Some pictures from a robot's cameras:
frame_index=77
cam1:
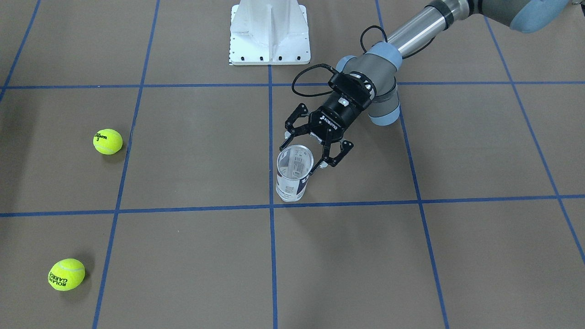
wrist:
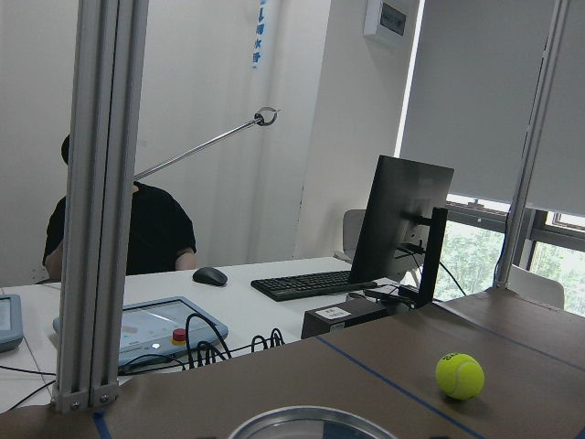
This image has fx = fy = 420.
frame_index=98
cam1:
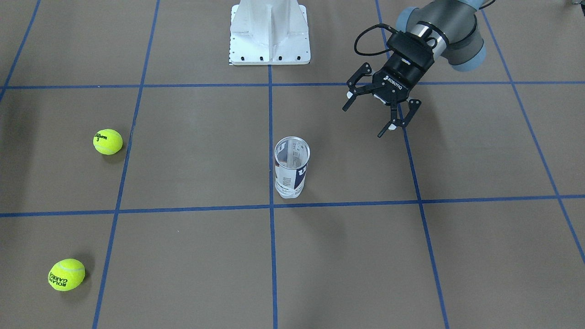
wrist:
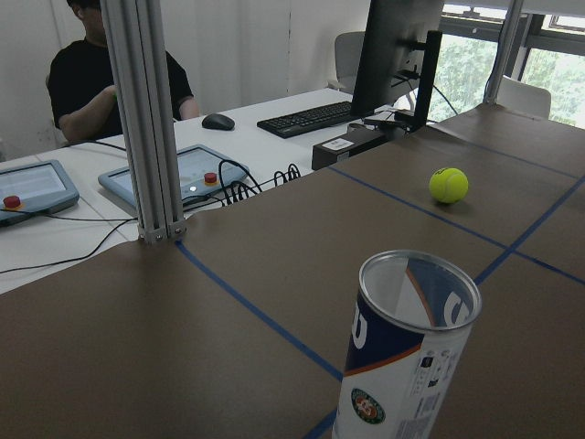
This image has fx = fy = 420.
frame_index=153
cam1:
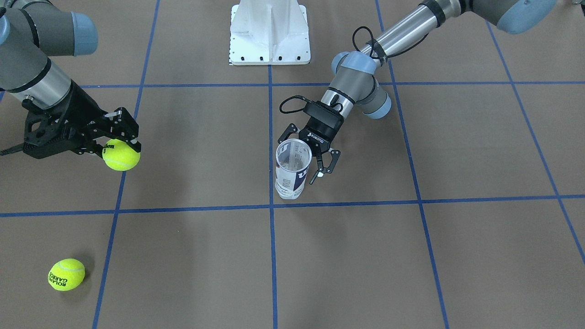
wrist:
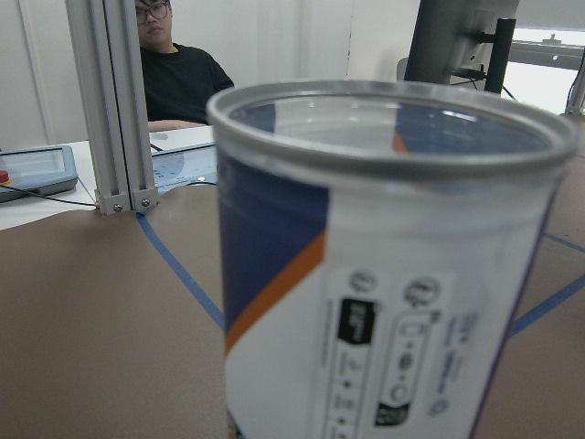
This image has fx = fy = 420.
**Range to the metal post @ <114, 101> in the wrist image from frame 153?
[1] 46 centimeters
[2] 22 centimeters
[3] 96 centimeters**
1

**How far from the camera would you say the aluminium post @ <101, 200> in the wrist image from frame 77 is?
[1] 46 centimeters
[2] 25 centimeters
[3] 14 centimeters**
1

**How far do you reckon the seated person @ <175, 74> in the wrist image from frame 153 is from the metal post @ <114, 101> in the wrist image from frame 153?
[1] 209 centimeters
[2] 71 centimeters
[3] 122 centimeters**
3

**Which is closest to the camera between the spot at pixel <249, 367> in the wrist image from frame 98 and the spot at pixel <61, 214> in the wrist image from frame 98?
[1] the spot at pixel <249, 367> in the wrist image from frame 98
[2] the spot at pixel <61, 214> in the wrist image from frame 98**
1

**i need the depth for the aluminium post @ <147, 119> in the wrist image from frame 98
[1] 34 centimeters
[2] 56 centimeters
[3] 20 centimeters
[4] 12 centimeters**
2

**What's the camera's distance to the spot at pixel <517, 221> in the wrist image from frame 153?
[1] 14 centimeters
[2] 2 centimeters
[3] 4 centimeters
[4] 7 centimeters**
1

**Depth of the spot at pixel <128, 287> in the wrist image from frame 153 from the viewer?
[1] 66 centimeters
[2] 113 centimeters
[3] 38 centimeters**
3

